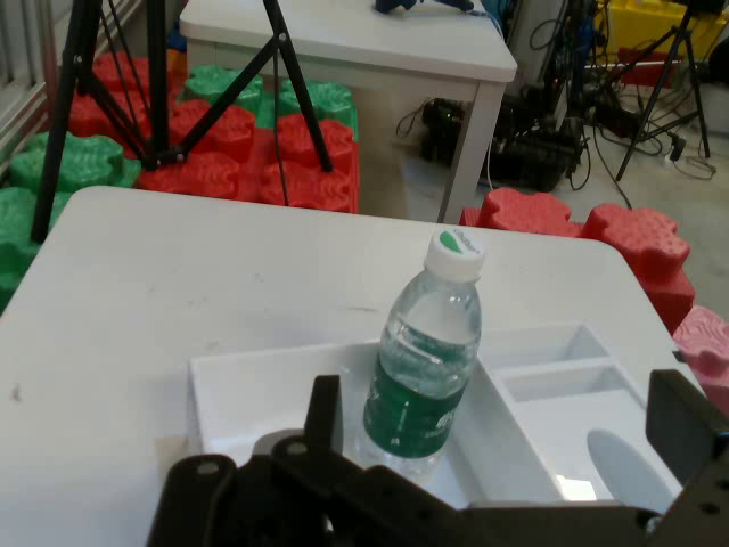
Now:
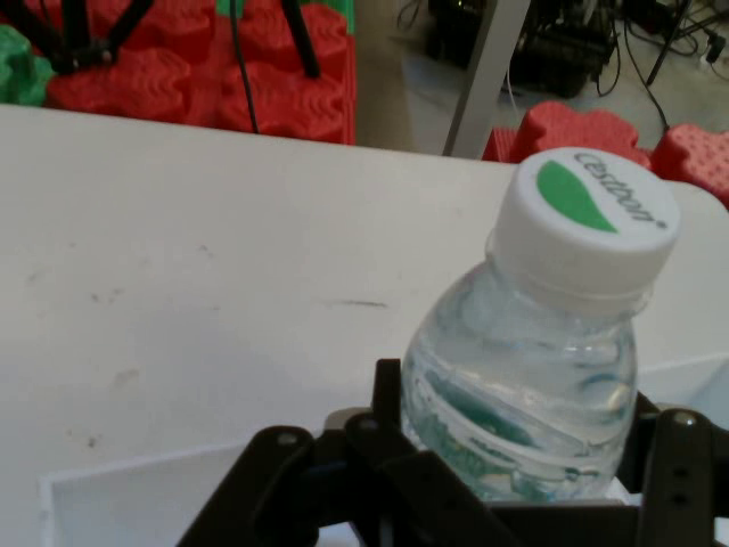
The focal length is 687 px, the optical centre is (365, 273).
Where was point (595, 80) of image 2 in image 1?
[568, 177]
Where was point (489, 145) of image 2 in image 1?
[461, 220]
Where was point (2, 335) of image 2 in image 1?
[137, 322]
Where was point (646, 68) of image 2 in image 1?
[615, 166]
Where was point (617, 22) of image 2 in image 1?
[587, 128]
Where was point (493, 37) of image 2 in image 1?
[469, 141]
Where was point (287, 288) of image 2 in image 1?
[312, 300]
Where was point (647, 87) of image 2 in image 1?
[616, 182]
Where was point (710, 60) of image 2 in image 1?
[673, 159]
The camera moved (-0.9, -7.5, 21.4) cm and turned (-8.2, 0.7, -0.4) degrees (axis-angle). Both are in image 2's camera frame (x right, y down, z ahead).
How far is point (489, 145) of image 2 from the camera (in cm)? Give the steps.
In image 1: (461, 220)
Lens distortion: small
Without the rotation = (461, 220) rotated by (8.2, -0.7, 0.4) degrees = (455, 120)
Disparity in x = 455 - 489 = -34 px
Pixels from centre = 455 - 365 = 90 px
Depth = (focal length × move right - pixels from centre × move ahead) / disparity = (687 × (-0.9) - 90 × 21.4) / (-34) = (-618.3 - 1926) / (-34) = -2544.3 / (-34) = 74.8 cm
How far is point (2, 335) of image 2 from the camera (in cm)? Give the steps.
In image 1: (137, 322)
Lens distortion: small
Without the rotation = (137, 322) rotated by (8.2, -0.7, 0.4) degrees = (128, 222)
Disparity in x = 128 - 2 = 126 px
Pixels from centre = 128 - 365 = -237 px
Depth = (focal length × move right - pixels from centre × move ahead) / disparity = (687 × (-0.9) - (-237) × 21.4) / 126 = (-618.3 - (-5071.8)) / 126 = 4453.5 / 126 = 35.3 cm
